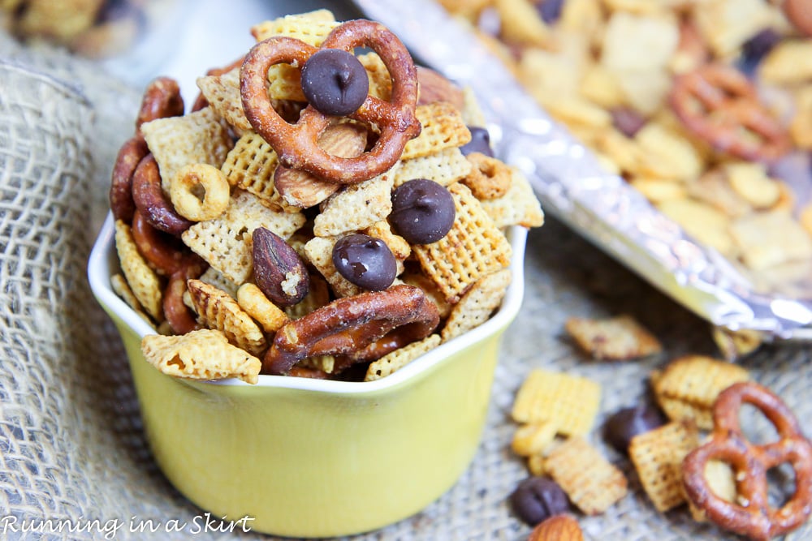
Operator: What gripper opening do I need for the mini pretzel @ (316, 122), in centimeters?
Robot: Somewhere near 4 centimeters.
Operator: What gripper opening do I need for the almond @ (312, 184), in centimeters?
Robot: Somewhere near 1 centimeter.
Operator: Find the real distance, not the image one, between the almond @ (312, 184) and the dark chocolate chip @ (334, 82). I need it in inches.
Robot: It comes to 1 inch.
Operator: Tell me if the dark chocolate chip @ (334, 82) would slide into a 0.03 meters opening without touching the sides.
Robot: yes
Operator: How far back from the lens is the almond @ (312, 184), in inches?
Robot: 11 inches, roughly.
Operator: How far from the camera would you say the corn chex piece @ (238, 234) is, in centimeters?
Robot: It's 28 centimeters away.
